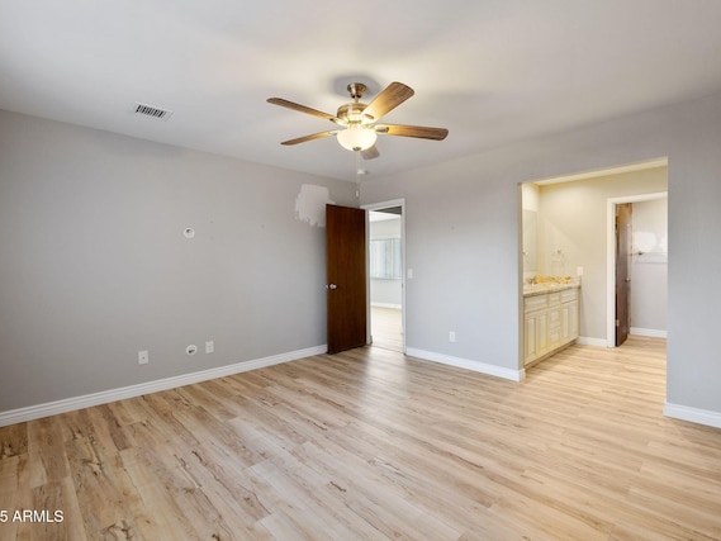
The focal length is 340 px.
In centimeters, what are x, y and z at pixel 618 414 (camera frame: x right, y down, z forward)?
(210, 117, 269)

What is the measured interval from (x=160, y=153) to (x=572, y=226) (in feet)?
17.9

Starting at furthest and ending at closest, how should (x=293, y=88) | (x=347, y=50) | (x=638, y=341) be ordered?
(x=638, y=341) → (x=293, y=88) → (x=347, y=50)

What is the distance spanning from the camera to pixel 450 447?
7.58 ft

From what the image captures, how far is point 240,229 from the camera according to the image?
4.13 meters

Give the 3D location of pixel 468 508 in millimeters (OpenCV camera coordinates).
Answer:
(556, 1218, 1736)

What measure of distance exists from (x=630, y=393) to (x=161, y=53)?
4.51 m

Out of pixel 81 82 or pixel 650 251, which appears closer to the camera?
pixel 81 82

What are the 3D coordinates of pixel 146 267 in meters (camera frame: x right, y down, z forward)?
(-2.09, -0.03, 3.50)

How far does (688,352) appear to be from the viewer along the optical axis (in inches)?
100

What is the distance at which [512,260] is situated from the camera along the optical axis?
354cm

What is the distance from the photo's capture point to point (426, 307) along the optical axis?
4425 millimetres

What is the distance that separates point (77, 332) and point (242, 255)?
1640 millimetres

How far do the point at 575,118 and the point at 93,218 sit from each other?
14.1 feet

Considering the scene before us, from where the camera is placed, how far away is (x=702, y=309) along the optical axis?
97.8 inches

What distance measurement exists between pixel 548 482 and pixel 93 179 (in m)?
4.22

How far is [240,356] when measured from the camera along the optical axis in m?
4.13

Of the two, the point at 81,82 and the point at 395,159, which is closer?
the point at 81,82

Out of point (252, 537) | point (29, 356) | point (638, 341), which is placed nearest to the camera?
point (252, 537)

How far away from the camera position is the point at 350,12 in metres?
1.67

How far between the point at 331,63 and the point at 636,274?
5.92 meters

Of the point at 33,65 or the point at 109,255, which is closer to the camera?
the point at 33,65

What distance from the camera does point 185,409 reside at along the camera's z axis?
309cm
